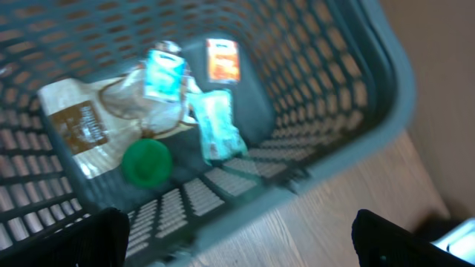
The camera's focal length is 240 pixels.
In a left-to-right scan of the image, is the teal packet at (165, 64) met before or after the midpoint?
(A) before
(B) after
(A) before
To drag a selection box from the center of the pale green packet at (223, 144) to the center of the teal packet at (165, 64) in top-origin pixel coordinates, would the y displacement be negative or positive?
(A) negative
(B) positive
(A) negative
